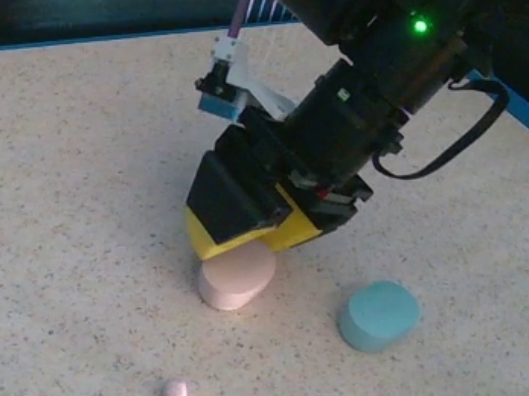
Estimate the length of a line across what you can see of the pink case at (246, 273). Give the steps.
Real span ≈ 5.9 cm
Opposite edges: (200, 293), (276, 261)
Apparent span = sqrt((276 - 200)^2 + (293 - 261)^2) = 82 px
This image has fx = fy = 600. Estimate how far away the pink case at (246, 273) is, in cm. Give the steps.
Distance from the camera = focal length * real span / apparent span = 600 * 5.9 / 82 = 43.2 cm
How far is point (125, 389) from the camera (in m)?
0.353
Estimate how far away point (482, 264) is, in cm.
50.3
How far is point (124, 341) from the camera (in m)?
0.375
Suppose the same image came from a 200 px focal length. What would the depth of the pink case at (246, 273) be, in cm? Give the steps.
Distance from the camera = focal length * real span / apparent span = 200 * 5.9 / 82 = 14.4 cm
